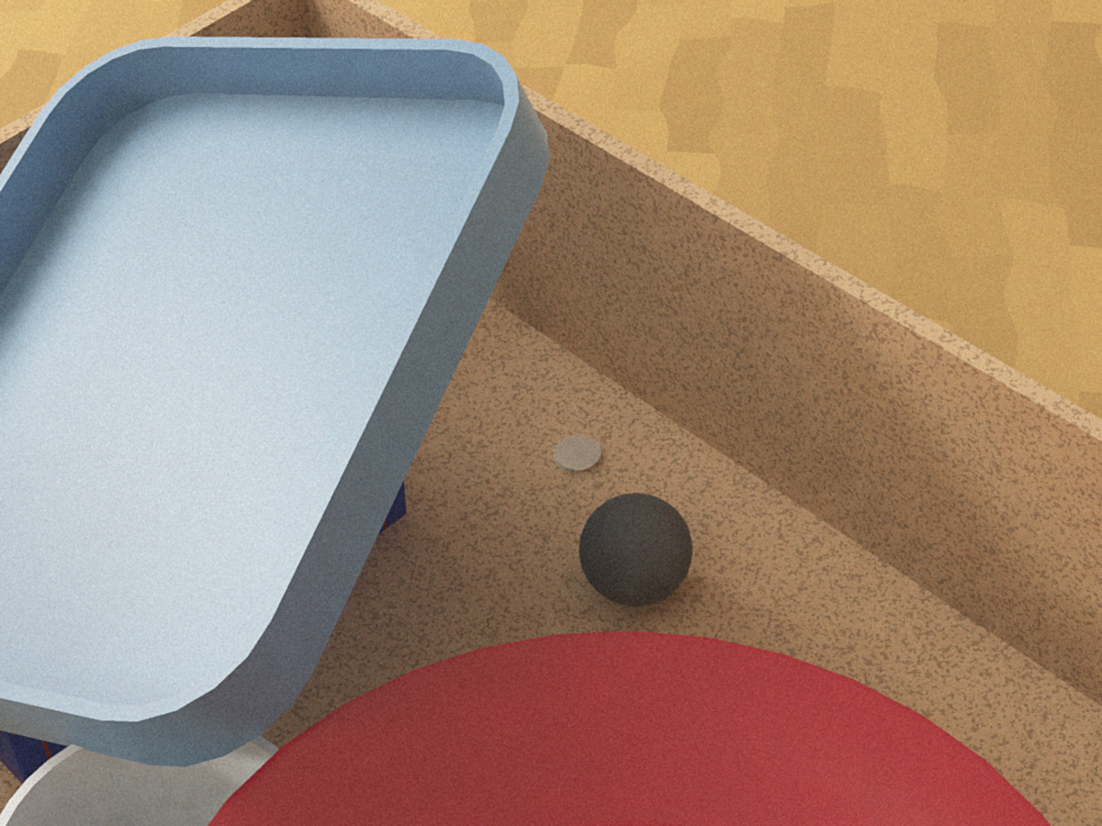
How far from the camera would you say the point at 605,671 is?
599 mm

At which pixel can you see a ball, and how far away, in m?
[635,550], 0.709 m

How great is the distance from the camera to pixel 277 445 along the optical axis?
63.0cm

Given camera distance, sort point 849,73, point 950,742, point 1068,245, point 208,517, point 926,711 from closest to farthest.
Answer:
1. point 950,742
2. point 208,517
3. point 926,711
4. point 1068,245
5. point 849,73

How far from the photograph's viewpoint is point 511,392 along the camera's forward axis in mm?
815

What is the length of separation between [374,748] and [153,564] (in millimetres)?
93

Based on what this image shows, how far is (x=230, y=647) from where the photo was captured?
0.589 meters

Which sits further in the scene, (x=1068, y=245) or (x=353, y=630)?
(x=1068, y=245)

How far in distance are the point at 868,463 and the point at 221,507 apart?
228 millimetres

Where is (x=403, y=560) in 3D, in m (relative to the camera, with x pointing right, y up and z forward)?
(-0.054, -0.054, 0.758)

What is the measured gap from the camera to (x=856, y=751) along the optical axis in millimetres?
581

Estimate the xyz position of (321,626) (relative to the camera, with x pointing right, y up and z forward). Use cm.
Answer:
(-6.4, -5.9, 57.8)

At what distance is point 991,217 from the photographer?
2.860 ft

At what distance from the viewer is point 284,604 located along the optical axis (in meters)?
0.562

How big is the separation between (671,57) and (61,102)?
1.075ft

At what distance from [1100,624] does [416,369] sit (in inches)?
9.40

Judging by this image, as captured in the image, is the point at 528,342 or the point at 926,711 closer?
the point at 926,711

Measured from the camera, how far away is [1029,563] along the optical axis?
679 millimetres
